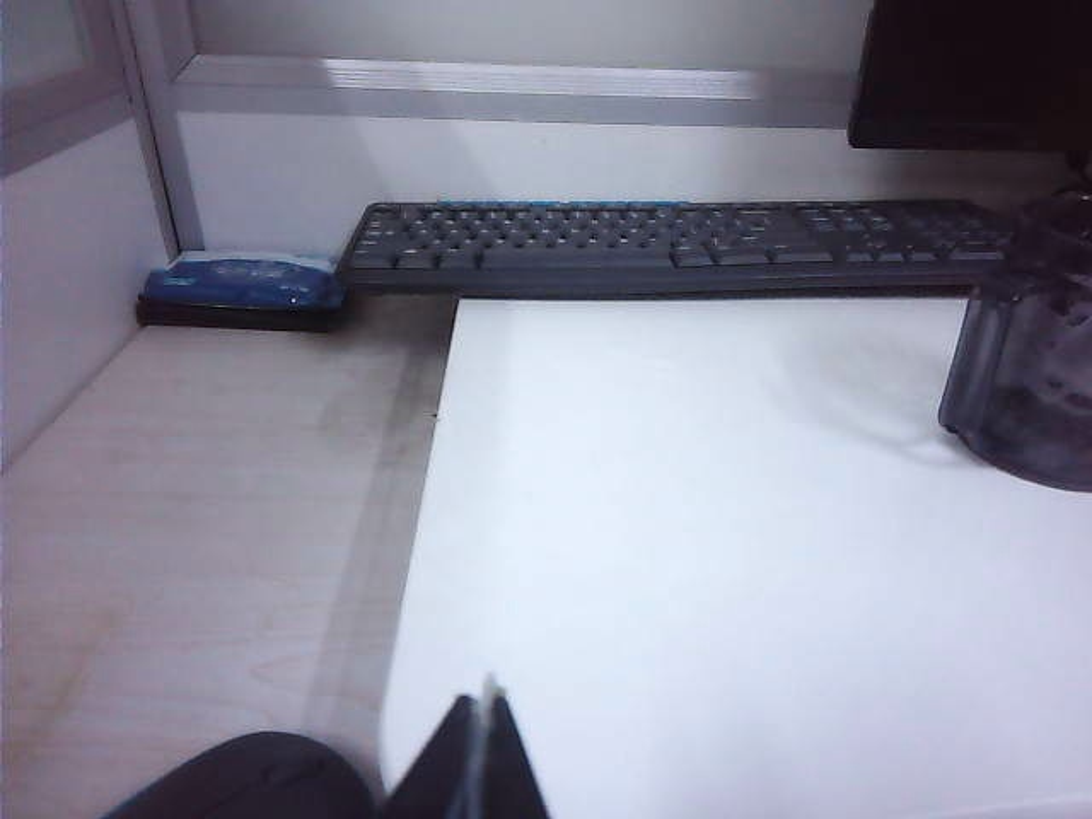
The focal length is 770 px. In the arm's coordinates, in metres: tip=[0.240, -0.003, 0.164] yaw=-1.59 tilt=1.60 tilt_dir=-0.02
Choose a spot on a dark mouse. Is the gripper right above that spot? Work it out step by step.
Dark mouse: pixel (258, 777)
Spot straight below the gripper: below the picture
Gap right in the picture ≈ -0.072 m
Gap up in the picture ≈ 0.081 m
Picture right, in the arm's axes = (cos(yaw), sin(yaw)) = (cos(-1.59), sin(-1.59)) = (-0.019, -1.000)
Picture up, in the arm's axes = (-sin(yaw), cos(yaw)) = (1.000, -0.019)
Move = gap right × picture right + gap up × picture up = -0.072 × (-0.019, -1.000) + 0.081 × (1.000, -0.019) = (0.082, 0.070) m
Goal = tip + move = (0.240, -0.003) + (0.082, 0.070) = (0.322, 0.067) m
Length of the move = √(0.082² + 0.070²) = 0.108 m
Lined up (within 0.02 m)? 0.108 ≥ 0.02, so no
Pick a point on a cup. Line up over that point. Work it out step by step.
Cup: pixel (1028, 365)
Spot straight below the gripper: below the picture
Gap right in the picture ≈ 0.190 m
Gap up in the picture ≈ 0.211 m
Picture right, in the arm's axes = (cos(yaw), sin(yaw)) = (cos(-1.59), sin(-1.59)) = (-0.019, -1.000)
Picture up, in the arm's axes = (-sin(yaw), cos(yaw)) = (1.000, -0.019)
Move = gap right × picture right + gap up × picture up = 0.190 × (-0.019, -1.000) + 0.211 × (1.000, -0.019) = (0.207, -0.194) m
Goal = tip + move = (0.240, -0.003) + (0.207, -0.194) = (0.447, -0.197) m
Length of the move = √(0.207² + (-0.194)²) = 0.284 m
Already lined up (within 0.02 m)? 0.284 ≥ 0.02, so no
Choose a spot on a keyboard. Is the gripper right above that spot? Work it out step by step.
Keyboard: pixel (683, 244)
Spot straight below the gripper: below the picture
Gap right in the picture ≈ 0.083 m
Gap up in the picture ≈ 0.401 m
Picture right, in the arm's axes = (cos(yaw), sin(yaw)) = (cos(-1.59), sin(-1.59)) = (-0.019, -1.000)
Picture up, in the arm's axes = (-sin(yaw), cos(yaw)) = (1.000, -0.019)
Move = gap right × picture right + gap up × picture up = 0.083 × (-0.019, -1.000) + 0.401 × (1.000, -0.019) = (0.399, -0.091) m
Goal = tip + move = (0.240, -0.003) + (0.399, -0.091) = (0.639, -0.094) m
Length of the move = √(0.399² + (-0.091)²) = 0.409 m
Lined up (within 0.02 m)? 0.409 ≥ 0.02, so no
